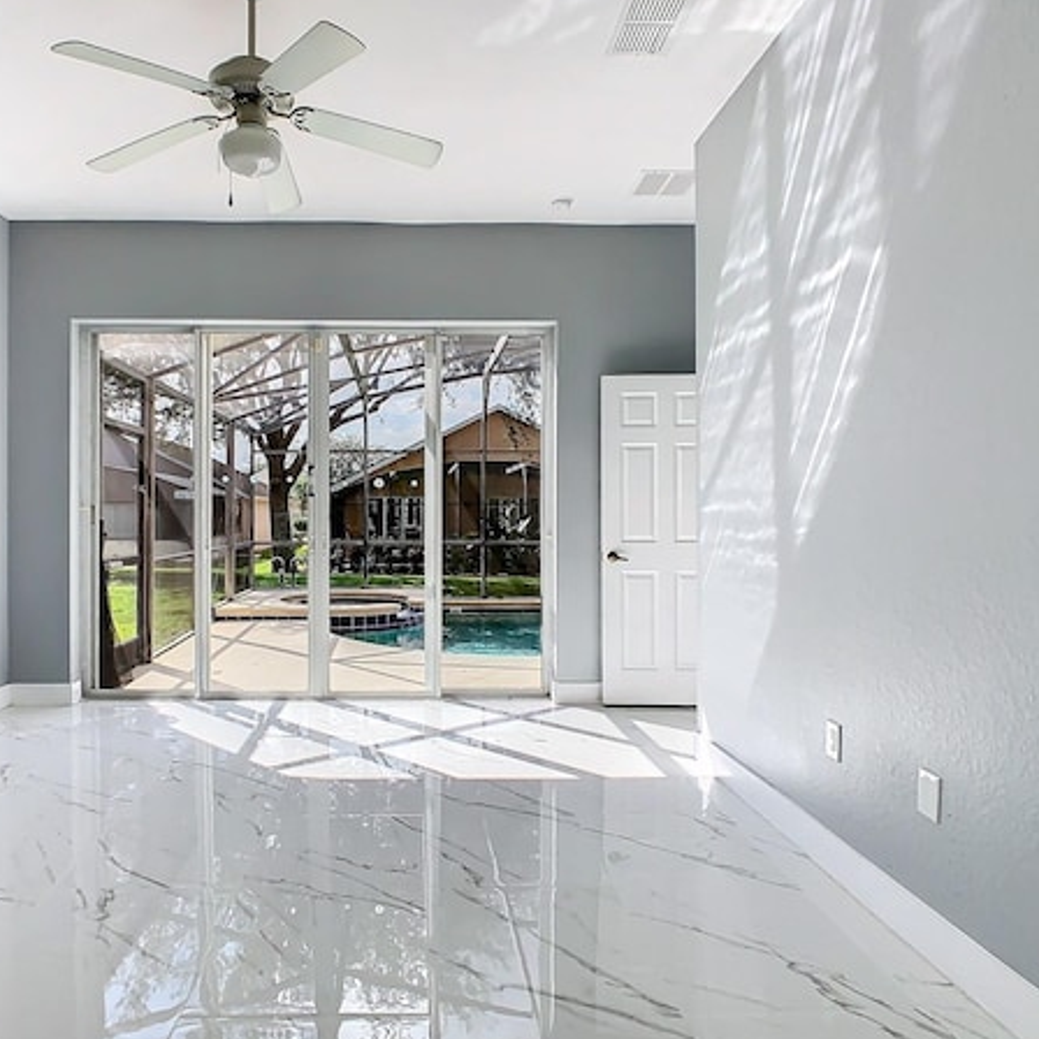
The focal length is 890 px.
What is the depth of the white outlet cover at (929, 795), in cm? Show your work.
Edge pixels: (929, 770), (928, 820)
Actual span: about 12.2 cm
Apparent span = sqrt((929 - 928)^2 + (820 - 770)^2) = 50 px
Distance from the camera = focal length * actual span / apparent span = 890 * 12.2 / 50 = 217.2 cm
